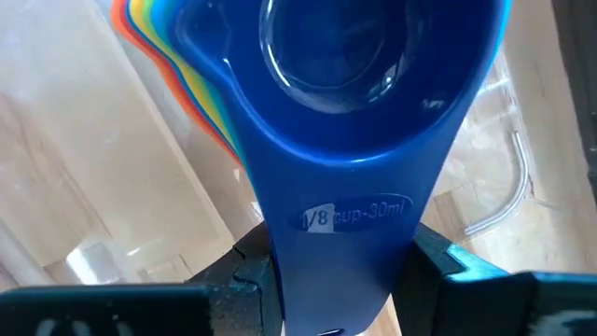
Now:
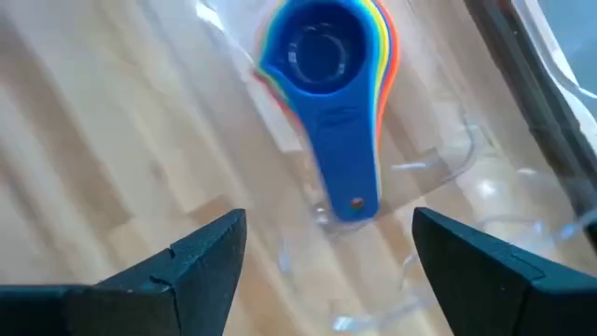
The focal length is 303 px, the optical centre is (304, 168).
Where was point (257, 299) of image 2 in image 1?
out of view
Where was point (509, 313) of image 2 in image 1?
on the gripper
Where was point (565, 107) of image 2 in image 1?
out of view
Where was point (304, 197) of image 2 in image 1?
hidden
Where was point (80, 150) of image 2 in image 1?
out of view
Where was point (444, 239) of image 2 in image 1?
on the gripper
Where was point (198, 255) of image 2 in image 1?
on the gripper
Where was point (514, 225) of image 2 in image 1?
hidden
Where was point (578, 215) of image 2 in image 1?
out of view
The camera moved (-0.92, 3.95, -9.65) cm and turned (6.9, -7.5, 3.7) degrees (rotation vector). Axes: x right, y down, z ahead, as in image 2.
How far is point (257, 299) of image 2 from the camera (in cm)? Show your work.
Same point in image 1: out of view, so can't triangulate
Depth: about 25.5 cm
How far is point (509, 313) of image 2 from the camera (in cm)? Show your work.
Same point in image 1: it moves with the camera, so can't triangulate
Depth: about 6.3 cm
